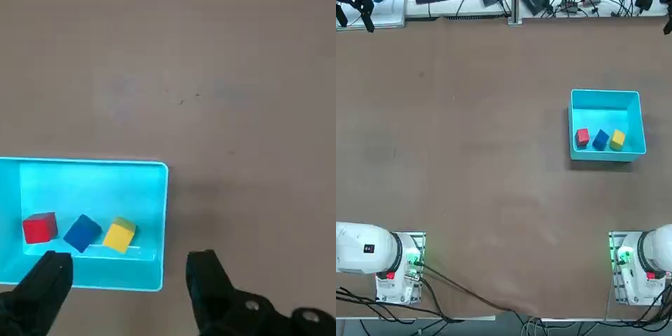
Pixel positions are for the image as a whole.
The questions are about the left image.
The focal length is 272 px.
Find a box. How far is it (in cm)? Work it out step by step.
Location: (76, 179)
Endpoints: (73, 285), (77, 160)
Size in the image = √((77 − 73)² + (285 − 160)²) = 125 px
True size ≈ 25.0 cm
Distance = focal length × true size ÷ size in the image = 272 × 25.0 ÷ 125 = 54.4 cm
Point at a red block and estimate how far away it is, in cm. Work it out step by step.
Location: (39, 228)
Endpoints: (23, 231), (56, 226)
Size in the image = √((56 − 23)² + (231 − 226)²) = 33 px
True size ≈ 6.4 cm
Distance = focal length × true size ÷ size in the image = 272 × 6.4 ÷ 33 = 52.8 cm
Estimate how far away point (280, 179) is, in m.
0.562
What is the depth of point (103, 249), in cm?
59.3
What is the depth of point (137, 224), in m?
0.582
